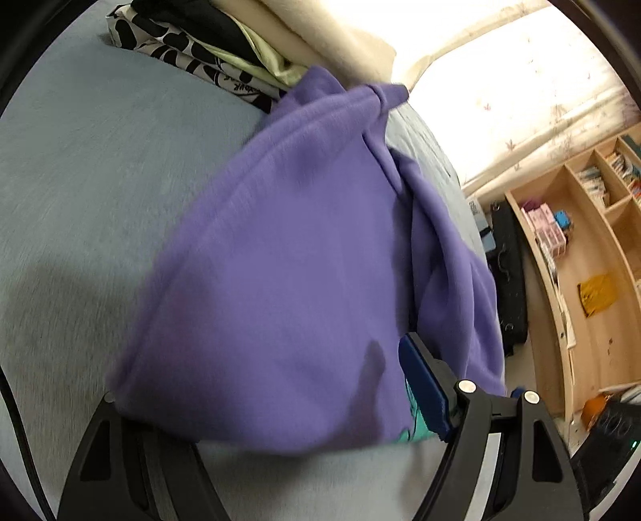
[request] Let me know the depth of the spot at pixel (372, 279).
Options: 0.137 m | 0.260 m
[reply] 0.137 m
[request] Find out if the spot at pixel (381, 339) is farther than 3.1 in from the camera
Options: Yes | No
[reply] Yes
